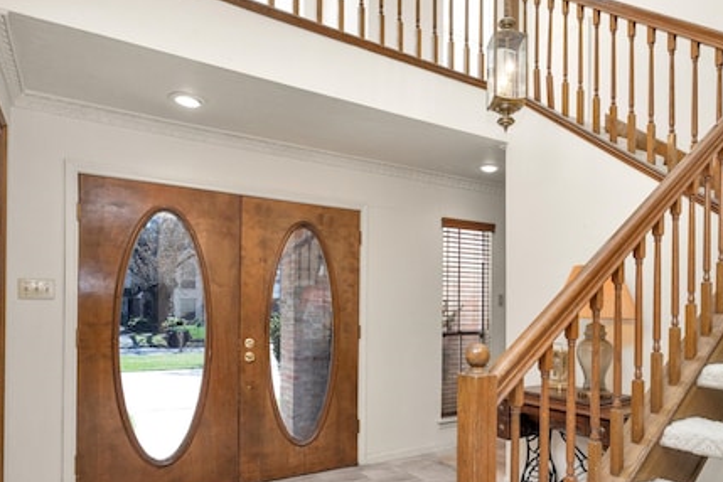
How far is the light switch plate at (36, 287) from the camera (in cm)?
299.0
